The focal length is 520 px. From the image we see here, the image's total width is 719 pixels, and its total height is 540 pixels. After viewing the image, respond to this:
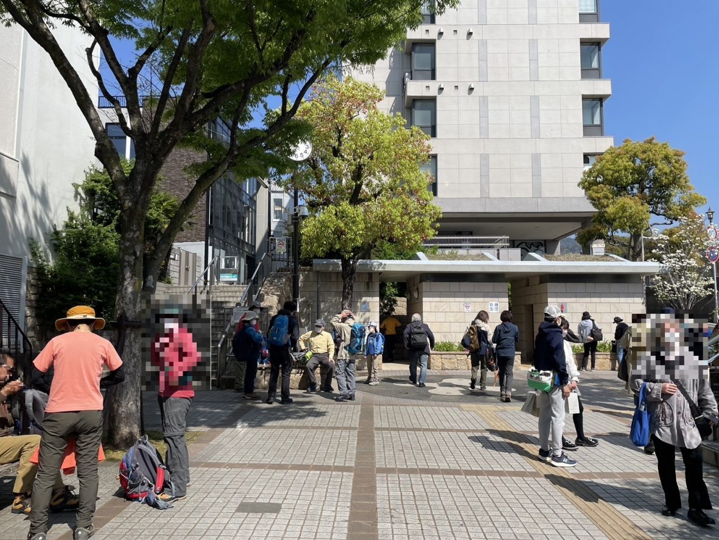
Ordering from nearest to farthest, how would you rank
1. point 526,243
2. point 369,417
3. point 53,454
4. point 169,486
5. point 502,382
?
point 53,454, point 169,486, point 369,417, point 502,382, point 526,243

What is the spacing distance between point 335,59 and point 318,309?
10052 mm

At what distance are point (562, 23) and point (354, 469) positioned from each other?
96.1 ft

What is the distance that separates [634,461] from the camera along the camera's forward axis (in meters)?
6.28

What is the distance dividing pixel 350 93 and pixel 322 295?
6.39 meters

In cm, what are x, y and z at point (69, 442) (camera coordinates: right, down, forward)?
(-228, 135, 406)

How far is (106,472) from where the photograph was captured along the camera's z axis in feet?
18.2

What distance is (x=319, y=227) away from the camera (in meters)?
14.4

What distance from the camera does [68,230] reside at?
13.1m

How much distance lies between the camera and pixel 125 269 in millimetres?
6396

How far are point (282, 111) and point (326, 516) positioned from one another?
5.74 m

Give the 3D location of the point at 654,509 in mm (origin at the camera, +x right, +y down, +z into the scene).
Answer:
(2672, 2167, 4687)

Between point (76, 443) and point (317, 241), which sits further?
point (317, 241)

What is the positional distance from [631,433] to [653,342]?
84 centimetres

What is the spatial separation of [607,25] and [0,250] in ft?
97.7

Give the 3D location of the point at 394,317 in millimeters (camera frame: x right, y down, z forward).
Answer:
(1417, 1893, 20747)

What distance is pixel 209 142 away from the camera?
868cm

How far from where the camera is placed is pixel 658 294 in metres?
26.2

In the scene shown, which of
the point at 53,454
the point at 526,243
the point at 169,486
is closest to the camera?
the point at 53,454

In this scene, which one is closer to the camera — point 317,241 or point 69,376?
point 69,376

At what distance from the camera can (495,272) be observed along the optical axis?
57.2ft

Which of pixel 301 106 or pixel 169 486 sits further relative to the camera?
pixel 301 106

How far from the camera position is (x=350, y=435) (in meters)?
7.20
